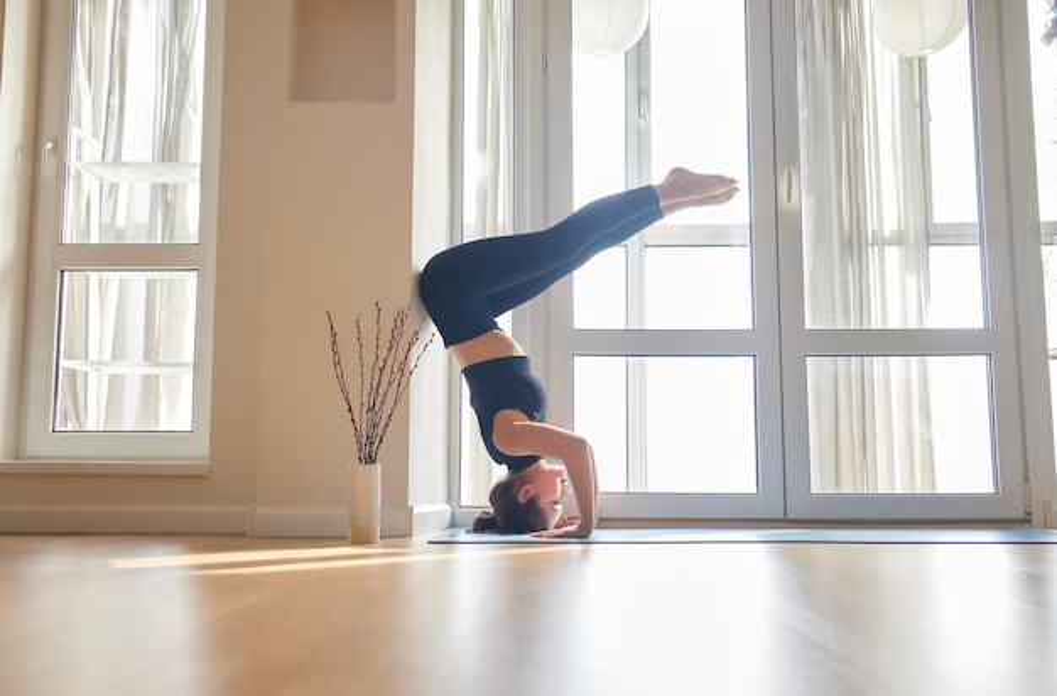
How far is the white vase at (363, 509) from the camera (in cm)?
311.3
